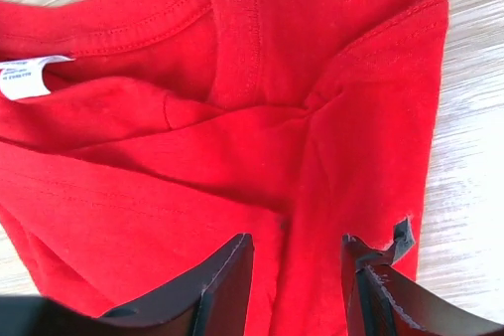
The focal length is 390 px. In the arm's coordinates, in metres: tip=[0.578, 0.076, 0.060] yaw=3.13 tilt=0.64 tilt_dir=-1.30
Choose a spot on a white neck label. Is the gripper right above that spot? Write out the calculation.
White neck label: pixel (19, 80)
Spot straight below the gripper: (307, 222)
Offset right in the image ~ -0.127 m
Offset up in the image ~ 0.061 m
Image right, in the arm's axes = (cos(yaw), sin(yaw)) = (cos(3.13), sin(3.13)) = (-1.000, 0.012)
Image up, in the arm's axes = (-sin(yaw), cos(yaw)) = (-0.012, -1.000)
Move = offset right * image right + offset up * image up = -0.127 * (-1.000, 0.012) + 0.061 * (-0.012, -1.000) = (0.126, -0.063) m
Target = tip + move = (0.578, 0.076) + (0.126, -0.063) = (0.704, 0.013) m
Length of the move = sqrt(0.126**2 + (-0.063)**2) = 0.141 m
Lined up (within 0.02 m)? 0.141 >= 0.02, so no
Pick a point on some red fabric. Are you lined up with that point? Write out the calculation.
Red fabric: pixel (237, 94)
Spot straight below the gripper: (307, 222)
Offset right in the image ~ -0.031 m
Offset up in the image ~ 0.055 m
Image right, in the arm's axes = (cos(yaw), sin(yaw)) = (cos(3.13), sin(3.13)) = (-1.000, 0.012)
Image up, in the arm's axes = (-sin(yaw), cos(yaw)) = (-0.012, -1.000)
Move = offset right * image right + offset up * image up = -0.031 * (-1.000, 0.012) + 0.055 * (-0.012, -1.000) = (0.030, -0.055) m
Target = tip + move = (0.578, 0.076) + (0.030, -0.055) = (0.608, 0.021) m
Length of the move = sqrt(0.030**2 + (-0.055)**2) = 0.063 m
Lined up (within 0.02 m)? 0.063 >= 0.02, so no
